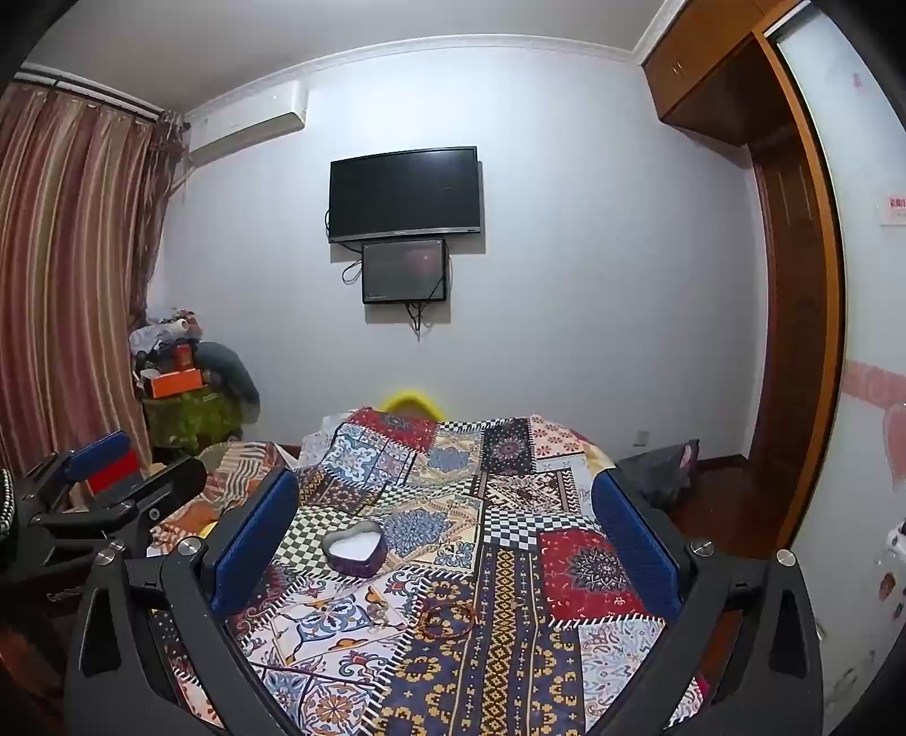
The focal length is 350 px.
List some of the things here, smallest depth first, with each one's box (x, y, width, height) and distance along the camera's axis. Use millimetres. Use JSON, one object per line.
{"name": "patchwork bedspread", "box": [194, 408, 471, 328], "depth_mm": 351}
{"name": "purple heart-shaped box", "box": [321, 520, 67, 58], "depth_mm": 435}
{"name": "orange box", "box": [151, 369, 52, 30], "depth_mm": 1319}
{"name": "white air conditioner", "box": [189, 81, 118, 87], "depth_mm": 1360}
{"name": "black plastic bag", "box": [616, 439, 83, 72], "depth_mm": 1383}
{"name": "black flat-screen television", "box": [328, 147, 153, 95], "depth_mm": 1463}
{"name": "small black monitor", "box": [362, 239, 86, 65], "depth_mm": 1541}

